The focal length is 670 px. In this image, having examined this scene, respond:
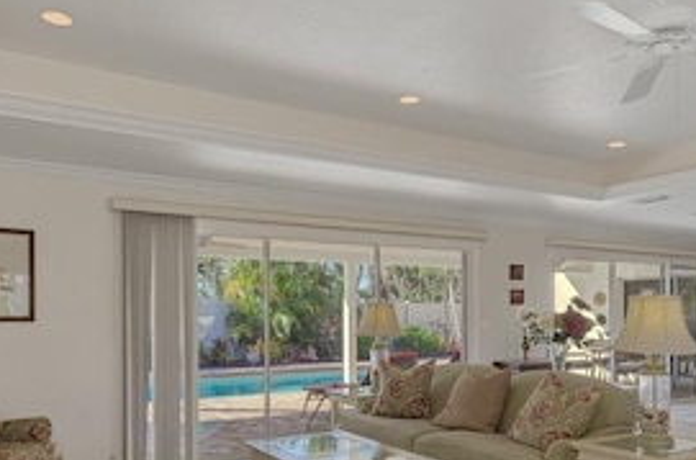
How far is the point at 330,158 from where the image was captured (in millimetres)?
4511

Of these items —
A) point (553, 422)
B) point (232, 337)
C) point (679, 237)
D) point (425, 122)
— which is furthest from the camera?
point (679, 237)

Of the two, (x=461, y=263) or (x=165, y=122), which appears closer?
(x=165, y=122)

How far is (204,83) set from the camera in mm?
3923

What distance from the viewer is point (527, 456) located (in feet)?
11.5

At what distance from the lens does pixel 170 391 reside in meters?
5.09

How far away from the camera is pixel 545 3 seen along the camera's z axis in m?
2.88

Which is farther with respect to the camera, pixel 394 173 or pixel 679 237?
pixel 679 237

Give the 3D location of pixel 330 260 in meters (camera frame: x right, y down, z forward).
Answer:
(-0.17, 0.34, 6.70)

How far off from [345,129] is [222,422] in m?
3.60

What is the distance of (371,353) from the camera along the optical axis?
6751 mm

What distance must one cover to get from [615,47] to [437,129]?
170 centimetres

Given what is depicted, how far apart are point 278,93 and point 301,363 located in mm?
3269

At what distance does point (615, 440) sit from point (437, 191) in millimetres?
2754

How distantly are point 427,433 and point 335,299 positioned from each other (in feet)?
8.84

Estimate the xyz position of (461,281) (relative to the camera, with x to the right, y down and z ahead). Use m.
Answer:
(1.25, 0.60, 7.27)

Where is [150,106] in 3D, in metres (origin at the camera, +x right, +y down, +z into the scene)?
(-1.11, -0.67, 3.90)

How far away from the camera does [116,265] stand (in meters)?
5.09

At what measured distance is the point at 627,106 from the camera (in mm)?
4263

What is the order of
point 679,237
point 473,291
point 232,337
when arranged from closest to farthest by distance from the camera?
1. point 232,337
2. point 473,291
3. point 679,237

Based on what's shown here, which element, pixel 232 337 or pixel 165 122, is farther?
pixel 232 337

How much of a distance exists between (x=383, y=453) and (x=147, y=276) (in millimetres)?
2418

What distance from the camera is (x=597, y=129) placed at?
4.77 meters
